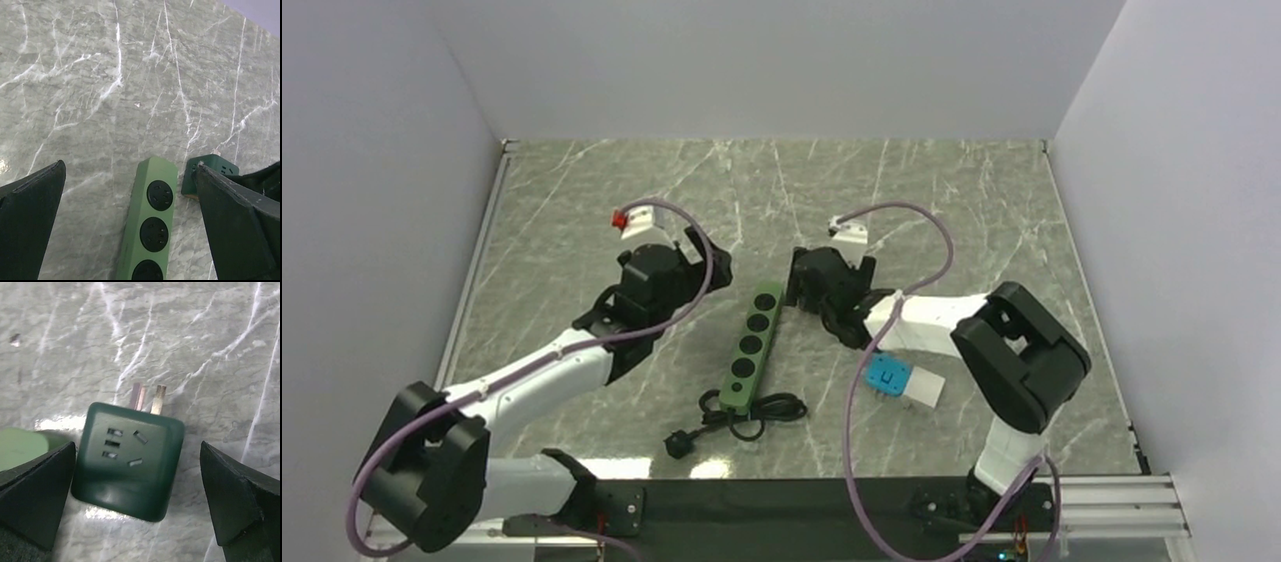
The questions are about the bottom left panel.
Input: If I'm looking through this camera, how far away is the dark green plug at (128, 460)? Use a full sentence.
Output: The dark green plug at (128, 460) appears at a camera distance of 122 mm.
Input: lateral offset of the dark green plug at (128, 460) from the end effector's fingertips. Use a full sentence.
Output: For the fingers to line up with the dark green plug at (128, 460), the hand should shift 3 mm to the left.
